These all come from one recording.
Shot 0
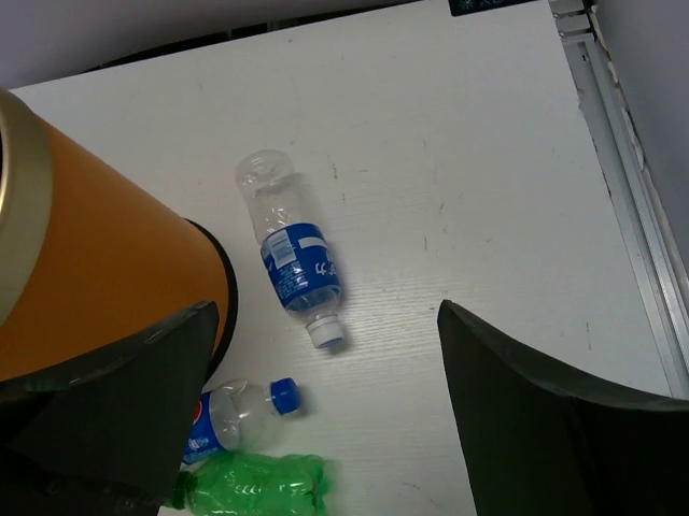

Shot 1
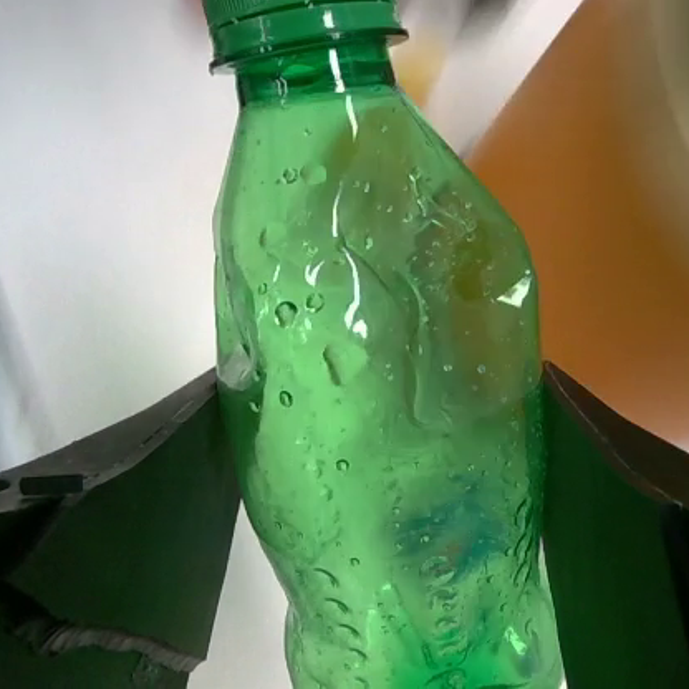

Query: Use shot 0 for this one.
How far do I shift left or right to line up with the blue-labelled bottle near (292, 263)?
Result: 4.3 cm left to line up with the blue-labelled bottle near (292, 263).
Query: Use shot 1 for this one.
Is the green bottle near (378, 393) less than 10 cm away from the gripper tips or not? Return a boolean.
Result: true
